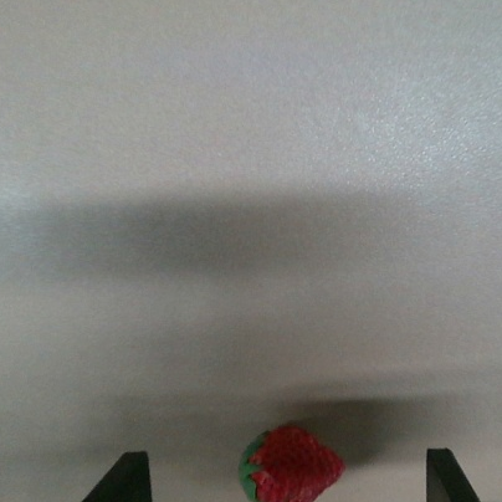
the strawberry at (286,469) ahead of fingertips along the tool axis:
1.1 centimeters
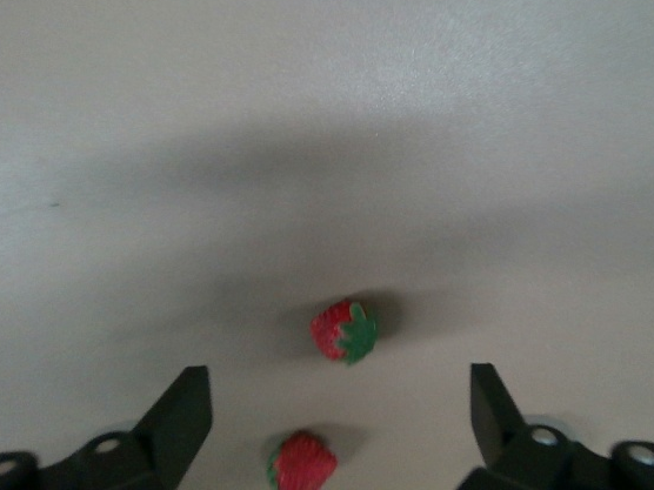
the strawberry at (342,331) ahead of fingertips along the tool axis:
6.8 centimeters
